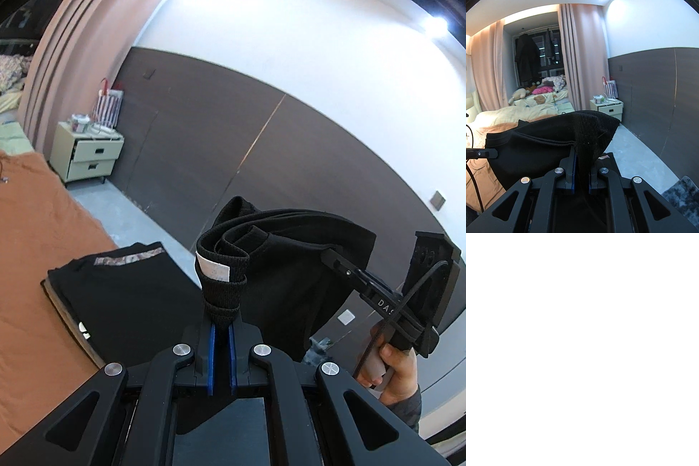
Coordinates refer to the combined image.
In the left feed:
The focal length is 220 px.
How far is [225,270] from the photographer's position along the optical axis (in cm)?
9.1

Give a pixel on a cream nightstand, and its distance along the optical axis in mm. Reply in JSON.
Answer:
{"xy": [87, 154], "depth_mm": 1107}

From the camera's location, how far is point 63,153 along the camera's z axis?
1032 mm

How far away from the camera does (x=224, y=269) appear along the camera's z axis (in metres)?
0.09

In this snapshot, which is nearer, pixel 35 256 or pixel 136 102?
pixel 35 256

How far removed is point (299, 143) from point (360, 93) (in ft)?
1.49

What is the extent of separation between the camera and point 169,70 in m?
1.07

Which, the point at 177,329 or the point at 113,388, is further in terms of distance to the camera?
the point at 177,329

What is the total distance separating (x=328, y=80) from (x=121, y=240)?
1412 mm

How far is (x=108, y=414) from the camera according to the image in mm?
38

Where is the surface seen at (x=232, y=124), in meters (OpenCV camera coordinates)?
(0.005, -0.567, 1.057)

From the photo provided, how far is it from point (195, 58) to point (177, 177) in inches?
30.40

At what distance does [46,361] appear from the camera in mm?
225

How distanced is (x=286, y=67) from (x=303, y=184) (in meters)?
0.63

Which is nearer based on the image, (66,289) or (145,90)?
(66,289)

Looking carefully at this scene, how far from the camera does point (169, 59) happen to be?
41.26 inches

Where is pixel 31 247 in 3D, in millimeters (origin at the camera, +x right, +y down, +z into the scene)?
(-481, 27, 366)

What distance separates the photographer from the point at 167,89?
1112 mm

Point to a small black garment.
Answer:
(293, 273)
